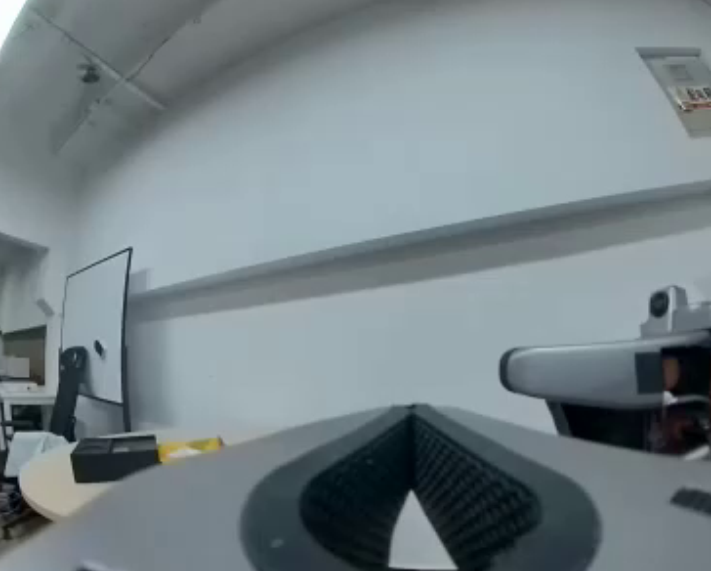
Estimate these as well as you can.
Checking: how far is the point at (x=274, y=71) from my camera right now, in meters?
1.652m
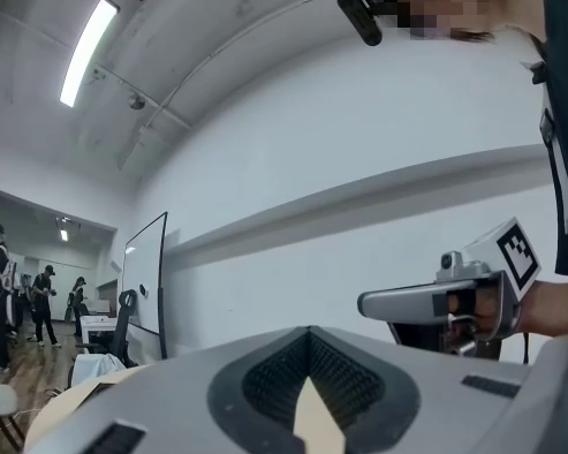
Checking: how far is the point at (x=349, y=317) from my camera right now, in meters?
0.679m
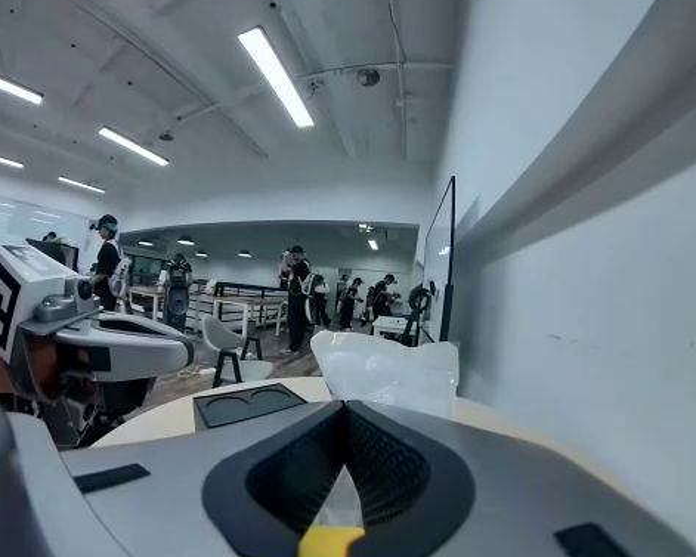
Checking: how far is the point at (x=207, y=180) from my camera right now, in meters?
4.053m
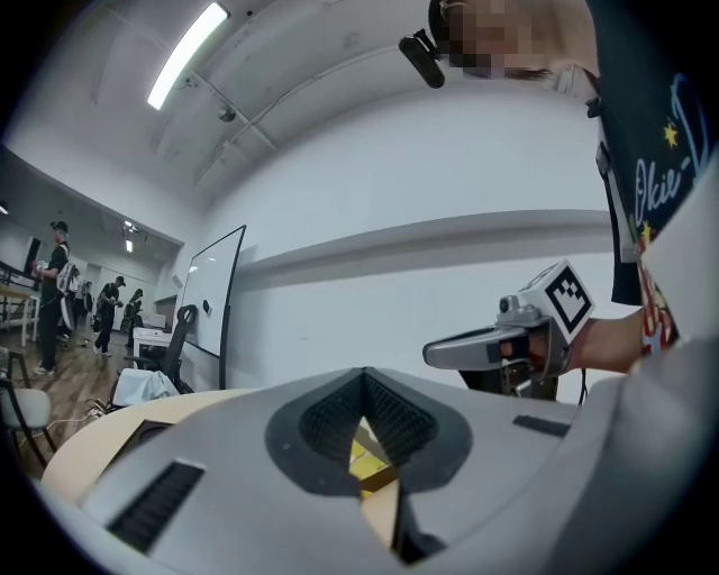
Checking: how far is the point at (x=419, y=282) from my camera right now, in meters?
0.780m
